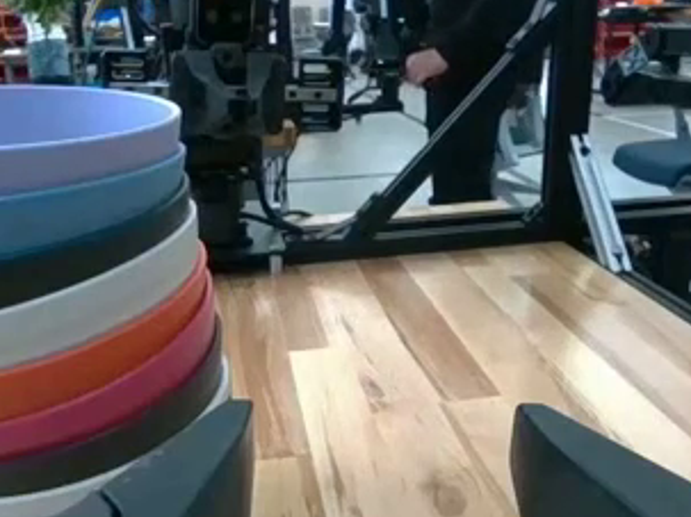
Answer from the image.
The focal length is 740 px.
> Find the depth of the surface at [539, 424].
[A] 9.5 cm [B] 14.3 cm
A
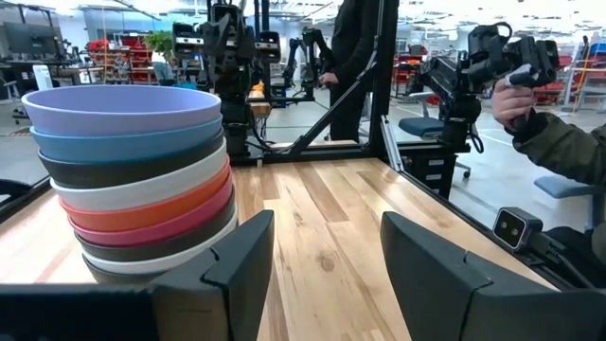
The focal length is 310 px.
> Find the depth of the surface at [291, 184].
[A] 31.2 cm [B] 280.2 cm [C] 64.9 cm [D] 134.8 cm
C
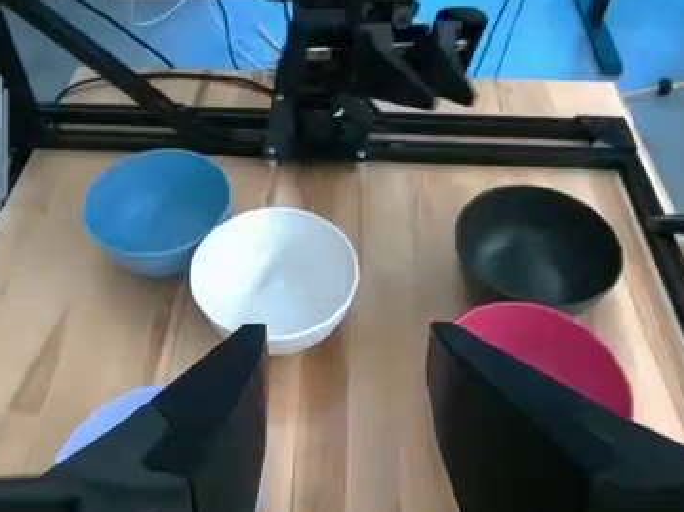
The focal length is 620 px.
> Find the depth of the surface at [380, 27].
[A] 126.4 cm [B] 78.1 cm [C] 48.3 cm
C
